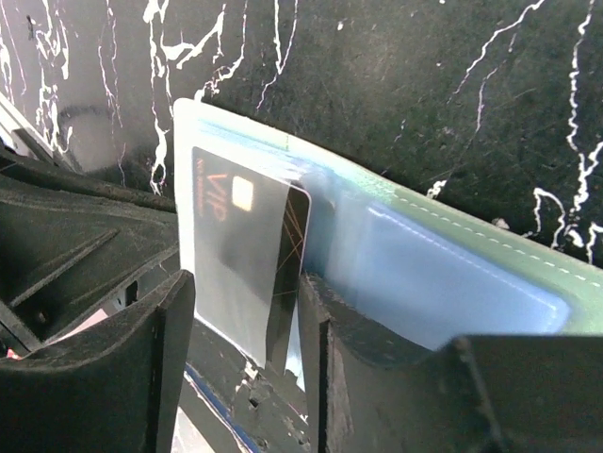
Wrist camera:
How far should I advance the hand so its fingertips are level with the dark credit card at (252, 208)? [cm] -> The approach depth from the fingertips to the dark credit card at (252, 208) is about 1.4 cm.
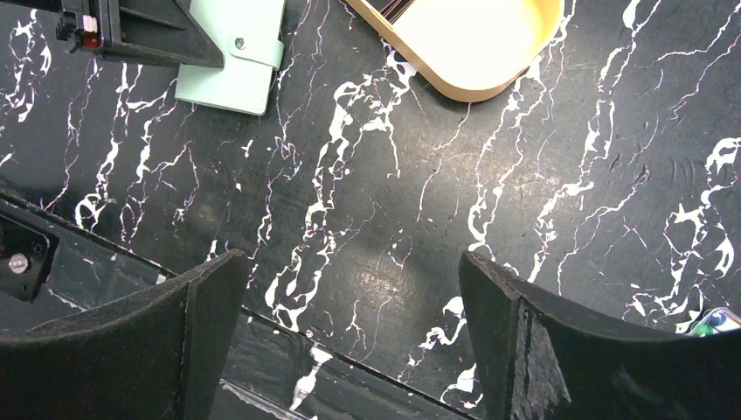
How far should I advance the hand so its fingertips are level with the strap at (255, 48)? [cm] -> The approach depth from the fingertips to the strap at (255, 48) is about 22.0 cm.
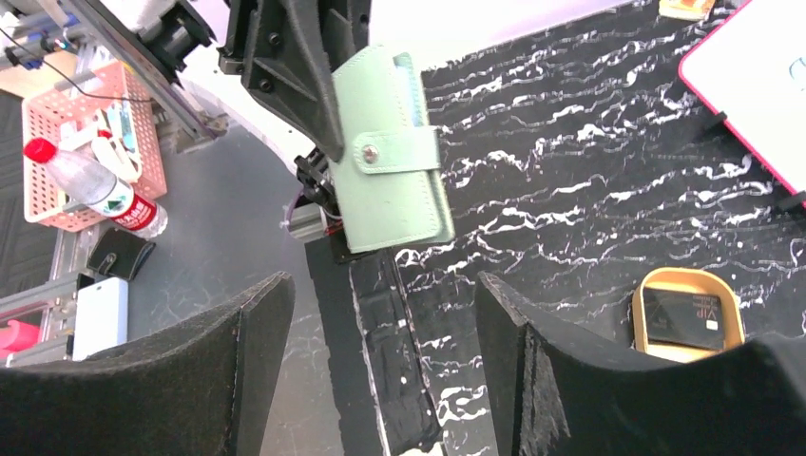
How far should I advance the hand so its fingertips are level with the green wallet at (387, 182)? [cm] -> The approach depth from the fingertips to the green wallet at (387, 182) is about 8.1 cm.
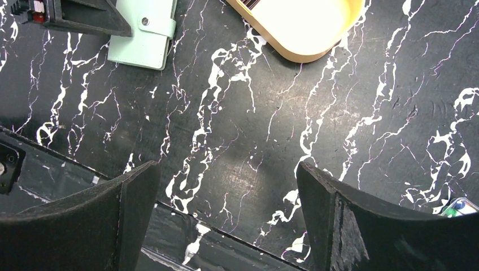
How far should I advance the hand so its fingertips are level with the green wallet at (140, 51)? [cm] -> The approach depth from the fingertips to the green wallet at (140, 51) is about 19.5 cm.
